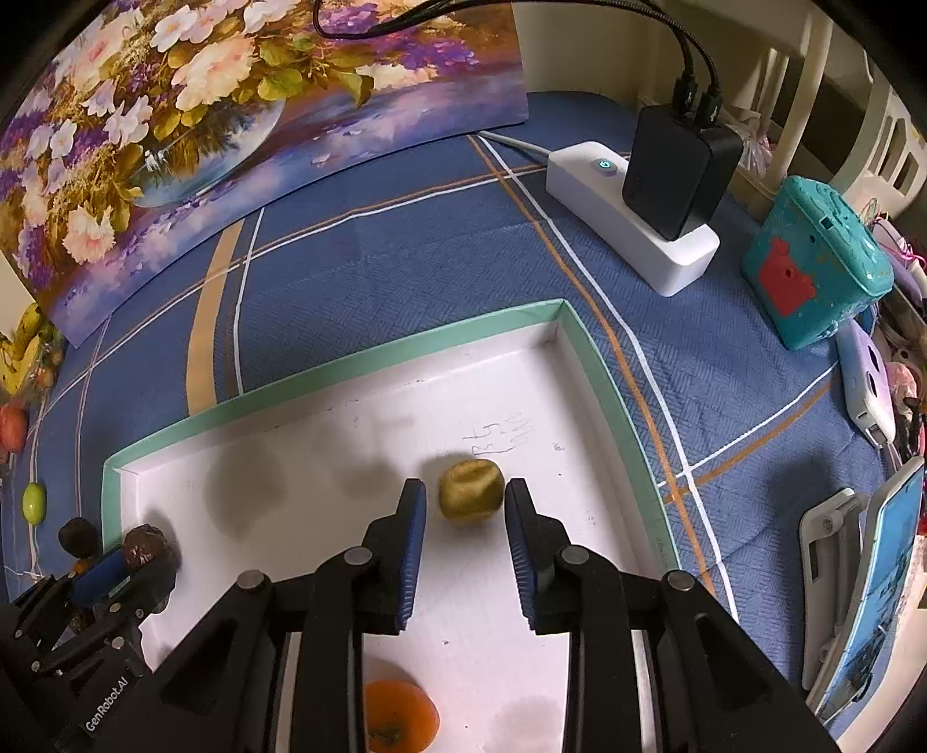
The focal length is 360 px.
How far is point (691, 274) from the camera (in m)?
0.16
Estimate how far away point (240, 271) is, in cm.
20.9
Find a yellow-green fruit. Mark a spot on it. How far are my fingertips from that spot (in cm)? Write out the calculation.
Where the fingertips would meet: pixel (464, 495), depth ≈ 12.9 cm
Yellow-green fruit: pixel (471, 490), depth ≈ 12.4 cm
Ahead = object depth - fingertip depth = 12.4 - 12.9 = -0.5 cm
Right of the fingertips ≈ 0.2 cm
Down from the fingertips ≈ -0.3 cm
Distance = √(ahead² + right² + down²) = √((-0.5)² + 0.2² + (-0.3)²) = 0.6 cm
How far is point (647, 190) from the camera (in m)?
0.14
